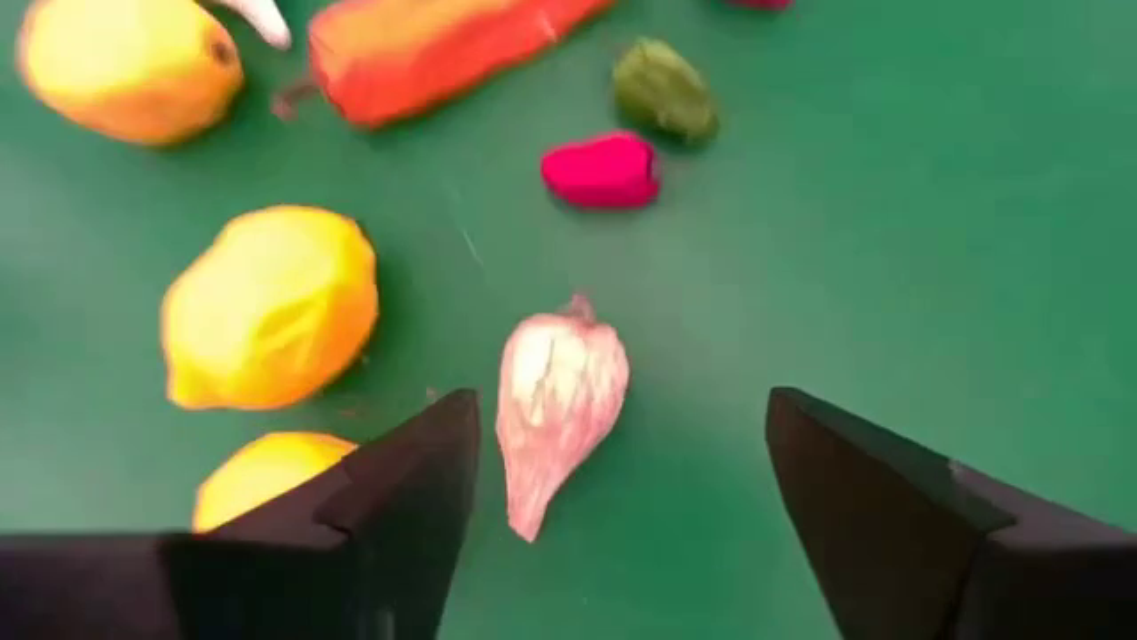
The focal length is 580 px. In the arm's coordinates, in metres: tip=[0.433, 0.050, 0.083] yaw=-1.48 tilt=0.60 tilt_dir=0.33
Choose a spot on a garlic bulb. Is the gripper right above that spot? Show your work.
Garlic bulb: pixel (562, 388)
Spot straight below the gripper: (636, 428)
Offset right in the picture ≈ -0.018 m
Offset up in the picture ≈ 0.010 m
Picture right, in the arm's axes = (cos(yaw), sin(yaw)) = (cos(-1.48), sin(-1.48)) = (0.091, -0.996)
Picture up, in the arm's axes = (-sin(yaw), cos(yaw)) = (0.996, 0.091)
Move = offset right × picture right + offset up × picture up = -0.018 × (0.091, -0.996) + 0.010 × (0.996, 0.091) = (0.008, 0.019) m
Goal = tip + move = (0.433, 0.050) + (0.008, 0.019) = (0.441, 0.069) m
Distance to move = √(0.008² + 0.019²) = 0.021 m
Lined up (within 0.02 m)? 0.021 ≥ 0.02, so no
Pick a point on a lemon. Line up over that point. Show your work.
Lemon: pixel (270, 304)
Spot straight below the gripper: (636, 428)
Offset right in the picture ≈ -0.098 m
Offset up in the picture ≈ 0.032 m
Picture right, in the arm's axes = (cos(yaw), sin(yaw)) = (cos(-1.48), sin(-1.48)) = (0.091, -0.996)
Picture up, in the arm's axes = (-sin(yaw), cos(yaw)) = (0.996, 0.091)
Move = offset right × picture right + offset up × picture up = -0.098 × (0.091, -0.996) + 0.032 × (0.996, 0.091) = (0.023, 0.101) m
Goal = tip + move = (0.433, 0.050) + (0.023, 0.101) = (0.456, 0.151) m
Distance to move = √(0.023² + 0.101²) = 0.104 m
Lined up before moving (within 0.02 m)? 0.104 ≥ 0.02, so no
